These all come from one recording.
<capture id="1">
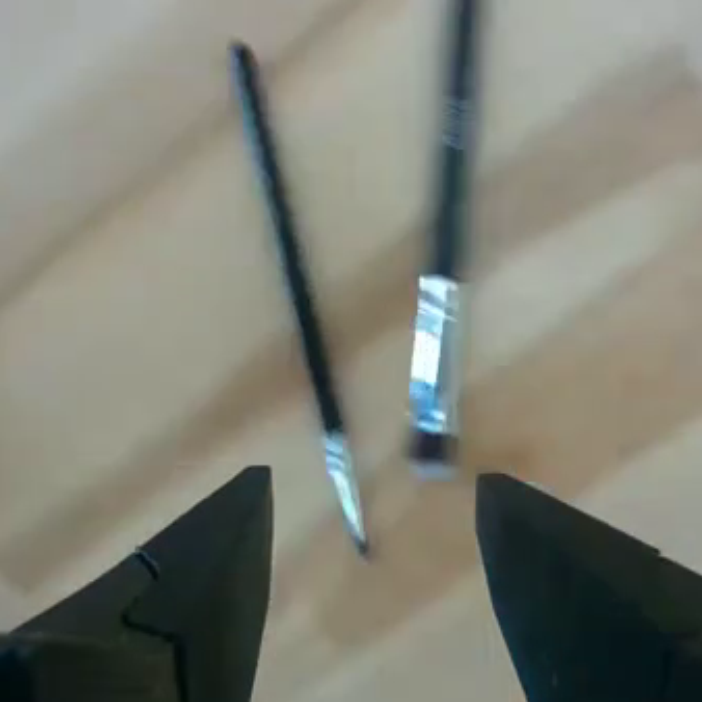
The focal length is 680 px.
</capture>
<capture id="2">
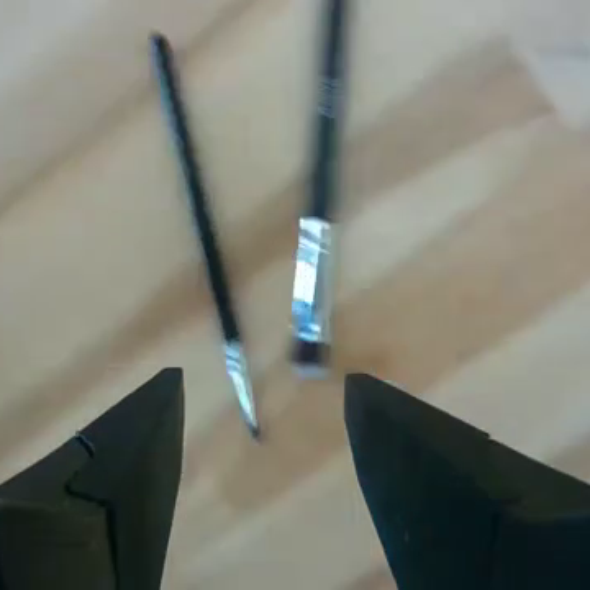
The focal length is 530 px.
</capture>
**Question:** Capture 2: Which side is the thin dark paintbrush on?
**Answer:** left

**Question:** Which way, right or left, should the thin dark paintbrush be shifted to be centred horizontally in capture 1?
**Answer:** right

